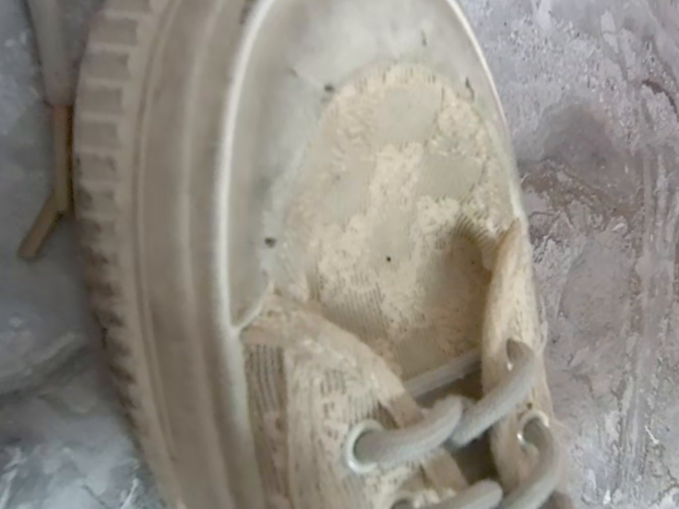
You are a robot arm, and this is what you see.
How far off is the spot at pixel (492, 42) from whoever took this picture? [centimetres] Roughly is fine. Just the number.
20
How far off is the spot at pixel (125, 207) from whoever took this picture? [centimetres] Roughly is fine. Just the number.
11
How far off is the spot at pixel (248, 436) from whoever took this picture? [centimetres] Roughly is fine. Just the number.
10
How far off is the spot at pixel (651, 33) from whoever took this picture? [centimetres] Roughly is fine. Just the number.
27
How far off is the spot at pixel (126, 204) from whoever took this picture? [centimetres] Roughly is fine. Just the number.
11
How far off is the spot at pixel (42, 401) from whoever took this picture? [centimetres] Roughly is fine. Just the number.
12
